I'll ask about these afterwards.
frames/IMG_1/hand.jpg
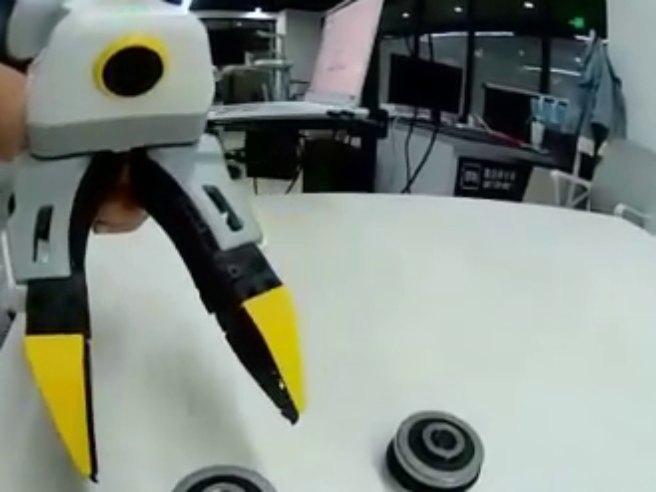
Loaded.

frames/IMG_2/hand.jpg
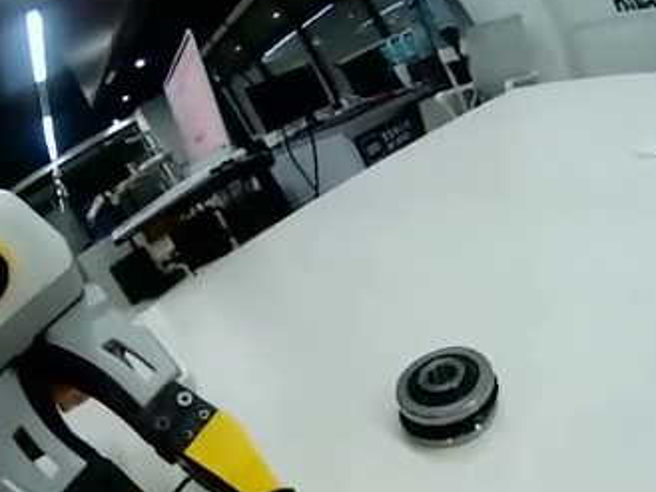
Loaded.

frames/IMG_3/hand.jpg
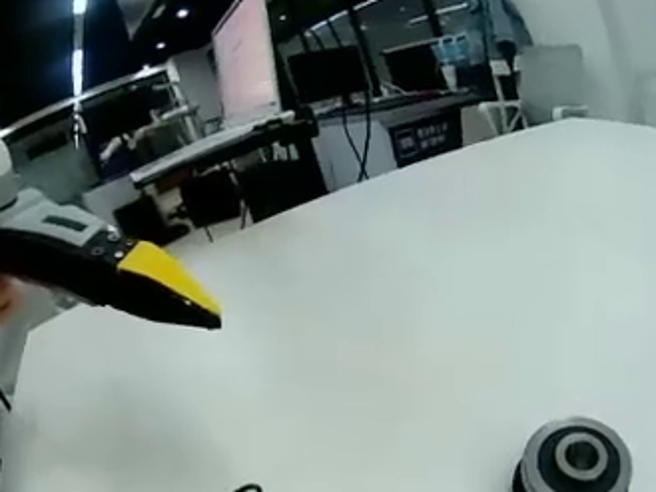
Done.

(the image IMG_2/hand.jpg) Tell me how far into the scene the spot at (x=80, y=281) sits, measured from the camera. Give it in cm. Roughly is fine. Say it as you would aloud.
fifteen centimetres

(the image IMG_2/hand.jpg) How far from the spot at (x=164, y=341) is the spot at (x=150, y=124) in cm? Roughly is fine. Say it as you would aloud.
five hundred twenty-five centimetres

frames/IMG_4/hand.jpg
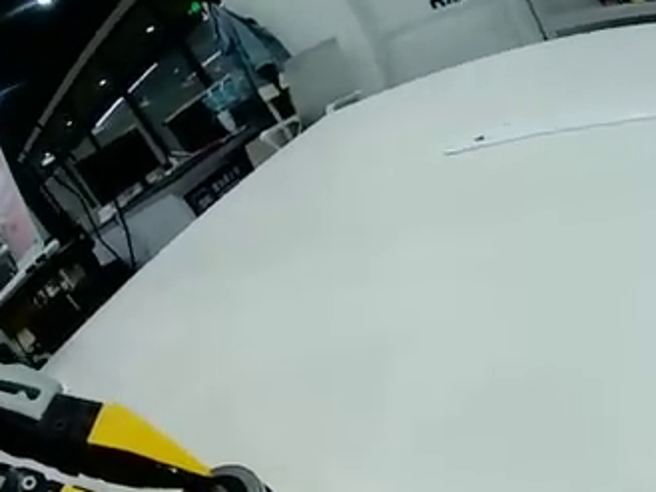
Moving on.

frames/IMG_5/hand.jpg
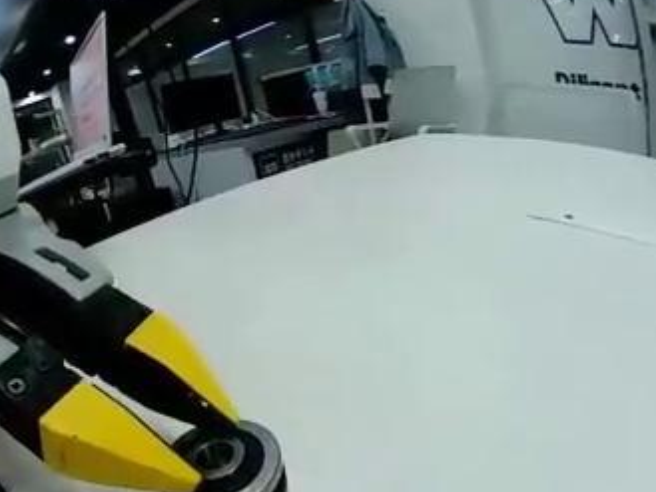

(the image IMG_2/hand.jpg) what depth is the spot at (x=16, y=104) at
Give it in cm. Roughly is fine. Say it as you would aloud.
three hundred thirty centimetres

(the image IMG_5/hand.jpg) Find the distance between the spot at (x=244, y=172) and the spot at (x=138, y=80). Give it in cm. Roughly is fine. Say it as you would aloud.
three hundred forty-seven centimetres

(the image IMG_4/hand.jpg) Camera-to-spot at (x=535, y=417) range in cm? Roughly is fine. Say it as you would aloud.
twelve centimetres

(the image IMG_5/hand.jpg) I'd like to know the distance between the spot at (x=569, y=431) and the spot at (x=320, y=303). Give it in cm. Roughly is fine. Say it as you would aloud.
sixteen centimetres

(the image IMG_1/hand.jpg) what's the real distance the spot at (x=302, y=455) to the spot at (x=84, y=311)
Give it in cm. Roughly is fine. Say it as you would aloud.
eleven centimetres

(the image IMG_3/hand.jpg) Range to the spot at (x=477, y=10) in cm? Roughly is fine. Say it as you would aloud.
two hundred one centimetres

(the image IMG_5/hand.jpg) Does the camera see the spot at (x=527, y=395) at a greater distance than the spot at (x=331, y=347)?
no

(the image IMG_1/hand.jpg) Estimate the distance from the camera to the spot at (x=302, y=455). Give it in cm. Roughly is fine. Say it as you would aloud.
seventeen centimetres

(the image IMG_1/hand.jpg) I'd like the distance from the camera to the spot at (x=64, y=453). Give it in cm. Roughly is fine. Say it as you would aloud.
fourteen centimetres

